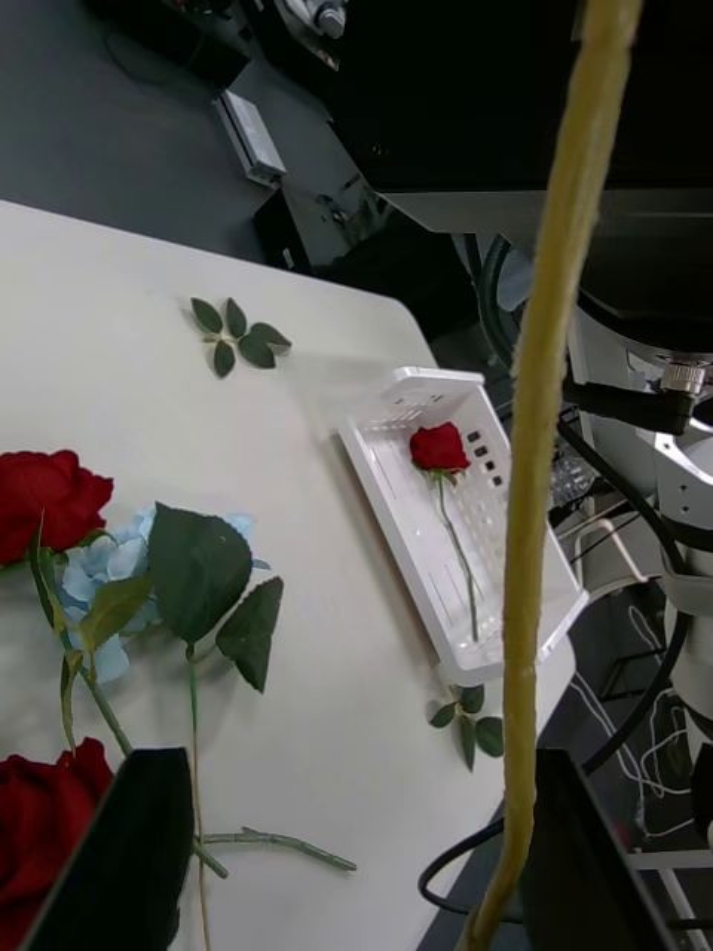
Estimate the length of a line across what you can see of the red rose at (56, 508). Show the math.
Physical size ≈ 6.1 cm
Endpoints: (56, 452), (56, 550)
Apparent size = 550 - 452 = 98 px
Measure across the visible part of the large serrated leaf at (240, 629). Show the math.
Physical size ≈ 3.7 cm
Endpoints: (223, 626), (271, 635)
Apparent size = √((271 - 223)² + (635 - 626)²) = 49 px
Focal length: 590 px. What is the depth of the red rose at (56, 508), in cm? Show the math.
Distance from the camera = focal length × physical size / apparent size = 590 × 6.1 / 98 = 36.7 cm
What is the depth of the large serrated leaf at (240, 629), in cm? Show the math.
Distance from the camera = focal length × physical size / apparent size = 590 × 3.7 / 49 = 44.6 cm
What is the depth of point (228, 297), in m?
0.68
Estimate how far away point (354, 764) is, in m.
0.52
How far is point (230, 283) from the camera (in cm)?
69.9
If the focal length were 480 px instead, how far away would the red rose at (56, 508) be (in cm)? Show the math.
Distance from the camera = focal length × physical size / apparent size = 480 × 6.1 / 98 = 29.9 cm
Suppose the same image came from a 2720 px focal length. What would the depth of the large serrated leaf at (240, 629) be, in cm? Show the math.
Distance from the camera = focal length × physical size / apparent size = 2720 × 3.7 / 49 = 205.4 cm
